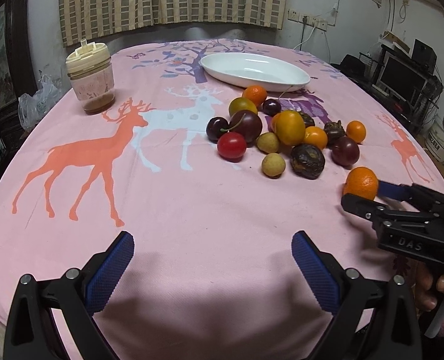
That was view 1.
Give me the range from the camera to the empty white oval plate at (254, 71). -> 431 millimeters
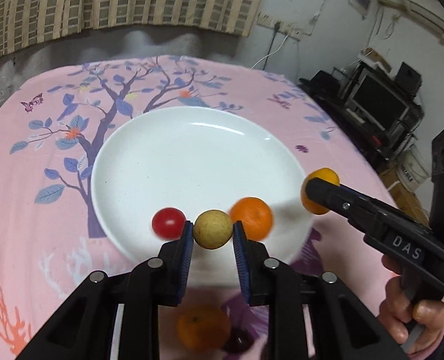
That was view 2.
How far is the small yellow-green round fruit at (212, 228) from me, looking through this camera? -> 110 millimeters
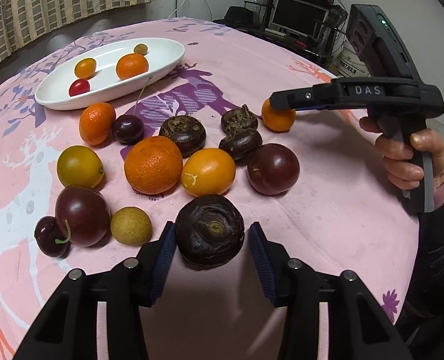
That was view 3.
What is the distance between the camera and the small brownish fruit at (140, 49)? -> 278 millimeters
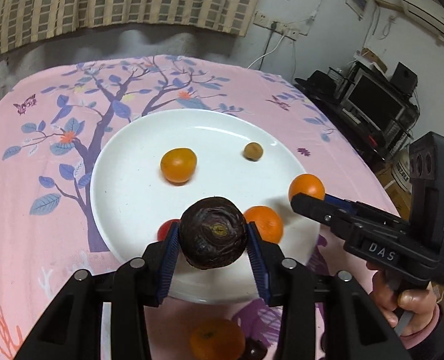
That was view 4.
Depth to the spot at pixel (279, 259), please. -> 80 millimeters
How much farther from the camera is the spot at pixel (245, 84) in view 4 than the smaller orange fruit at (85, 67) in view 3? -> 280 millimeters
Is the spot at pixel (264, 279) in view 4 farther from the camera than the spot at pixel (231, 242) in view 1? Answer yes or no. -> no
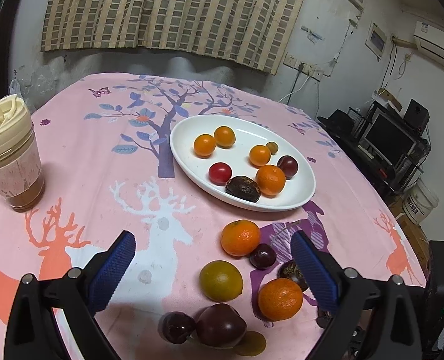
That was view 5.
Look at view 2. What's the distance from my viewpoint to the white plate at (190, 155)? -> 253 millimeters
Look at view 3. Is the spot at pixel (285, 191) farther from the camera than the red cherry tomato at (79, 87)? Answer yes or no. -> no
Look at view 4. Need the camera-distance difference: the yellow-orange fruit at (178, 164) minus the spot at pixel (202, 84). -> -220 millimeters
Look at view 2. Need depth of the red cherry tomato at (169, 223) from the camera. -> 159 millimeters
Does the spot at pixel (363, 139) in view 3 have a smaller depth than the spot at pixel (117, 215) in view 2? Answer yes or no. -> no
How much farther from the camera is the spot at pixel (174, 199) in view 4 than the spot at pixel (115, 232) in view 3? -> 99 millimeters
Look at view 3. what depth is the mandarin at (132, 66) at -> 198 millimeters
